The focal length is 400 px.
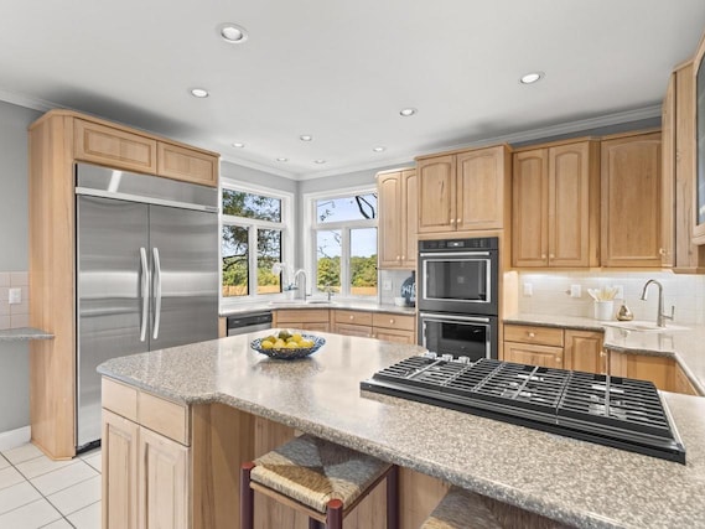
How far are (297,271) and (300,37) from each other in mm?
3246

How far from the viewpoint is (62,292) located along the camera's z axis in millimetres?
2770

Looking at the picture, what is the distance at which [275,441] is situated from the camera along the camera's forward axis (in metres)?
1.68

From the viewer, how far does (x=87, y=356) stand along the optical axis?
9.39ft

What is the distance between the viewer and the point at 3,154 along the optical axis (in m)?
2.91

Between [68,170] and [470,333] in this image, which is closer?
[68,170]

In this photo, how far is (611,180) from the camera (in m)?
3.28

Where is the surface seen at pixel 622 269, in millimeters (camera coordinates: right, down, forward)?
(2171, 39, 3271)

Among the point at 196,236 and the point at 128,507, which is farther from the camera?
the point at 196,236

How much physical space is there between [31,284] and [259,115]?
2.17 metres

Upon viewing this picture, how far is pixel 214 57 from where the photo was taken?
7.97 ft

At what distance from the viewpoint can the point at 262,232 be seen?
5.10 meters

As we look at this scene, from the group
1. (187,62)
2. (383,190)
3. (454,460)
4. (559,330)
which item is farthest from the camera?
(383,190)

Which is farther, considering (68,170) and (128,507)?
(68,170)

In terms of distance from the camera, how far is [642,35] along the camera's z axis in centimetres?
222

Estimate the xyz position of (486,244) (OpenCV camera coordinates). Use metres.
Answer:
(1.17, -0.17, 3.56)

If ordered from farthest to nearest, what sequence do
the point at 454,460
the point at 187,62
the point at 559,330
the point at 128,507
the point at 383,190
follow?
1. the point at 383,190
2. the point at 559,330
3. the point at 187,62
4. the point at 128,507
5. the point at 454,460

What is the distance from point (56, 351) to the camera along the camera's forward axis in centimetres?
279

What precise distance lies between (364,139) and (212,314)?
7.26 feet

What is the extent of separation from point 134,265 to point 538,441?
302 centimetres

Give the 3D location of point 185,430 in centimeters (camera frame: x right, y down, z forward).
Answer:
(-60, 60, 145)

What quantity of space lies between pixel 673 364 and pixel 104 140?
3930 millimetres

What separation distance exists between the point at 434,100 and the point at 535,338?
6.75 ft
